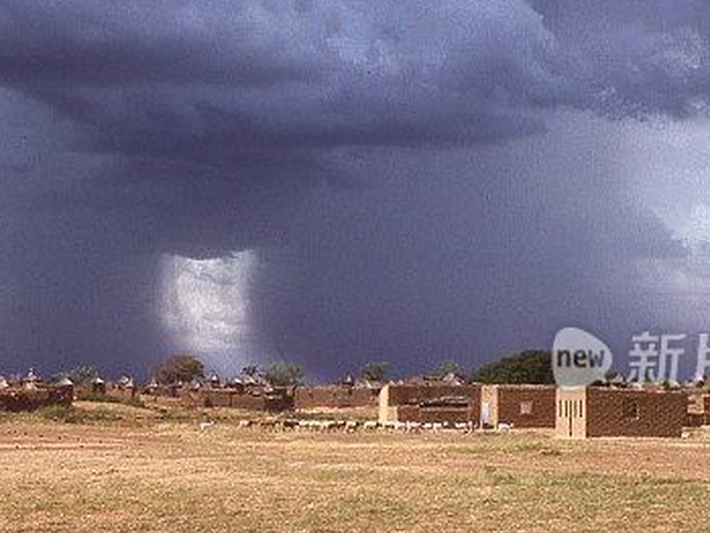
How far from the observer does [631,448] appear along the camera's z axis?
1339 inches

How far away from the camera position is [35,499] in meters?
18.3

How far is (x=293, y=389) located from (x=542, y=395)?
30.7m

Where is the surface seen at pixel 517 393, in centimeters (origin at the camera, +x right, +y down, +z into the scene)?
(660, 526, 5084)

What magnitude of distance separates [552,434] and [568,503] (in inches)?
1121

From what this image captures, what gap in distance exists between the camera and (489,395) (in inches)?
2016

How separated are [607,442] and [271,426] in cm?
1819

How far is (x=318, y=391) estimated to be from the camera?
78.5m

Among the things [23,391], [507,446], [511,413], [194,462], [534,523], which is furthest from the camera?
[23,391]

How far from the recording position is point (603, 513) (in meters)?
16.5

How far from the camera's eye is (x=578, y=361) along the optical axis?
49.1 metres

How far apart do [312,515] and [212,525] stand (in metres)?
1.51

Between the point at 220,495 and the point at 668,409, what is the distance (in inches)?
1125

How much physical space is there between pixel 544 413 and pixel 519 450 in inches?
783

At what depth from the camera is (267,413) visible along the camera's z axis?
66.9m

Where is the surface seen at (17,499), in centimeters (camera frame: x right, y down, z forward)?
(-528, 365, 1839)

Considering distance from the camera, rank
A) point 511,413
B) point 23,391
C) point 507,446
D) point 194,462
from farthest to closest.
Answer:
point 23,391 > point 511,413 > point 507,446 > point 194,462

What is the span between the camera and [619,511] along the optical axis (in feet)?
54.7

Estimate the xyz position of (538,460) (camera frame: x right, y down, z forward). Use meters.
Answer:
(3.99, 4.30, 27.24)

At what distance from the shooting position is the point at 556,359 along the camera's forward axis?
1914 inches

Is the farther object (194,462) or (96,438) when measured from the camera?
(96,438)

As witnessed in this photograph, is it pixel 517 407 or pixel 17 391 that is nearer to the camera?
pixel 517 407
